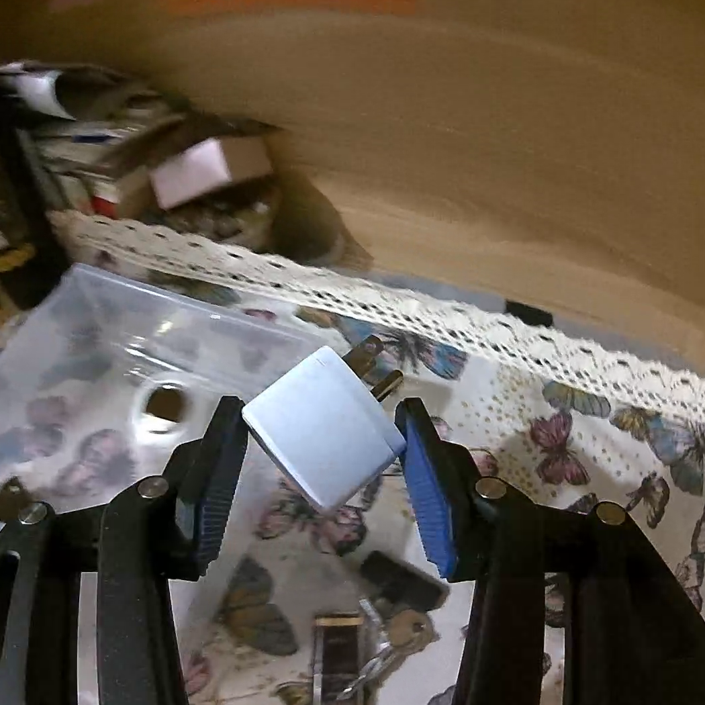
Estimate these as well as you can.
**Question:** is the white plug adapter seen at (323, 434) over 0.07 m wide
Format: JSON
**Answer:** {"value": false}

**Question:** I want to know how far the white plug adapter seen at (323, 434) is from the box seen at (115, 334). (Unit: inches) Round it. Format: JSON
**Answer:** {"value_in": 8}

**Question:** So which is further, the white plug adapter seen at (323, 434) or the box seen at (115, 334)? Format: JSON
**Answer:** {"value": "box"}

